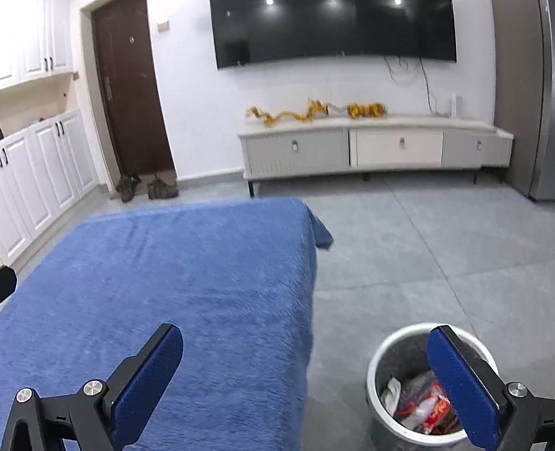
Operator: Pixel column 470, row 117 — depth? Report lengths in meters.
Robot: Seen from the camera, pixel column 470, row 117 lies at a depth of 1.605 meters.
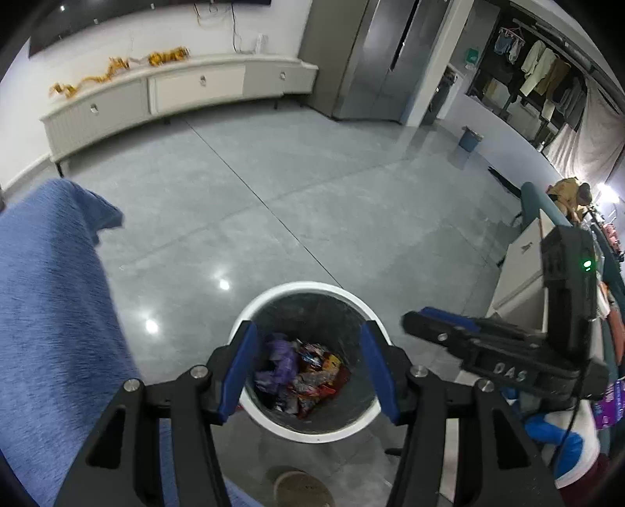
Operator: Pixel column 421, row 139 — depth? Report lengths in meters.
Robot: Seen from the camera, pixel column 421, row 139 lies at a depth of 1.882 meters.
